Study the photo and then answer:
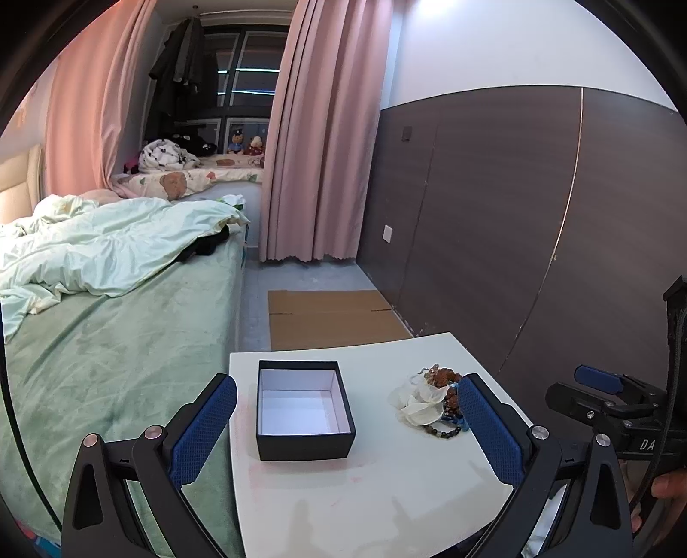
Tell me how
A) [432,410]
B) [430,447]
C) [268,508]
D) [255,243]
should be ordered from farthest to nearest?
[255,243]
[432,410]
[430,447]
[268,508]

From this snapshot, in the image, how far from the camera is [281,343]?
110.4 centimetres

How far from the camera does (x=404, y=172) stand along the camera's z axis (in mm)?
1309

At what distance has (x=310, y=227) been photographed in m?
1.67

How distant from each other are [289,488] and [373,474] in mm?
98

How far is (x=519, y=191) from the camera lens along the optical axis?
0.66 m

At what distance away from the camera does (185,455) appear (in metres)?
0.06

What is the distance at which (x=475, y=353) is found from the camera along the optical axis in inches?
34.60

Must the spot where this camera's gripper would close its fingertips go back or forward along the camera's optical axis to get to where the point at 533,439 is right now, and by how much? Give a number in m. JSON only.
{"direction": "back", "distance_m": 0.072}

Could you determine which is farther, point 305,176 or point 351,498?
point 305,176

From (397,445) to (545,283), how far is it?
634mm

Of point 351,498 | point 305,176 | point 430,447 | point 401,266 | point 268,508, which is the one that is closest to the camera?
point 268,508

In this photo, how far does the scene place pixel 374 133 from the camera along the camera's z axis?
1515mm

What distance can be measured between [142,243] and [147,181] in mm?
1172

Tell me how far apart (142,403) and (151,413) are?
0.03m

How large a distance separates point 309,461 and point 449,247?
0.97 meters

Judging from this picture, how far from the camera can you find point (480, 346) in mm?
858

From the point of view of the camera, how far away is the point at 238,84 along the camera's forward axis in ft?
5.79

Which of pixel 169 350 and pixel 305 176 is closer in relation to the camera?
pixel 169 350

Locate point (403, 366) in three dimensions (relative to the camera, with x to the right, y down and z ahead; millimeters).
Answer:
(99, 117, 436)

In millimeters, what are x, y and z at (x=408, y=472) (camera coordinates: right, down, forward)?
(76, 210, 262)

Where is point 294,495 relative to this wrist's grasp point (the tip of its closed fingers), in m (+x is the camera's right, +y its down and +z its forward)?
(-0.054, 0.174, 0.089)

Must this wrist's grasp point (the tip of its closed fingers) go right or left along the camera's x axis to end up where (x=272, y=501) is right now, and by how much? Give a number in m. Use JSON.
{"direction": "left", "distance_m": 0.077}

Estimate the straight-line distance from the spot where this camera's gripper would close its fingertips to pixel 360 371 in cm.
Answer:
29.5

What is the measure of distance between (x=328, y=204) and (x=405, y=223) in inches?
22.45

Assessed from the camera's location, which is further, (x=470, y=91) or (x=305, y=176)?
(x=305, y=176)

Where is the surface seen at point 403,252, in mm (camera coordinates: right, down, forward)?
(307, -246, 1364)
